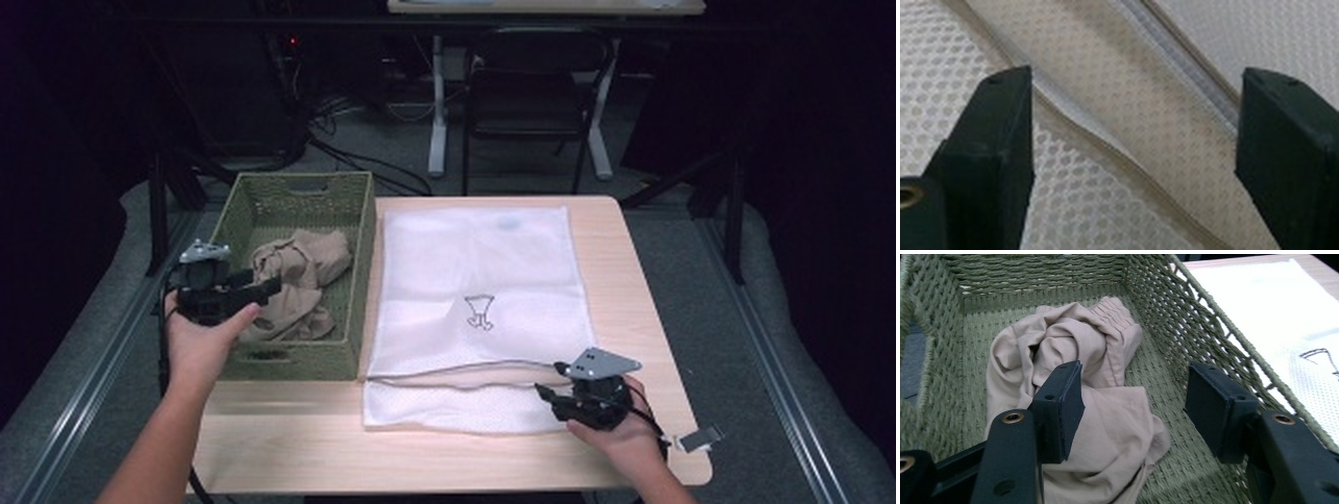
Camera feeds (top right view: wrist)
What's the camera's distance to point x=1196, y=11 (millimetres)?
Roughly 180 mm.
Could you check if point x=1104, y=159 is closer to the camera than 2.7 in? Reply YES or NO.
NO
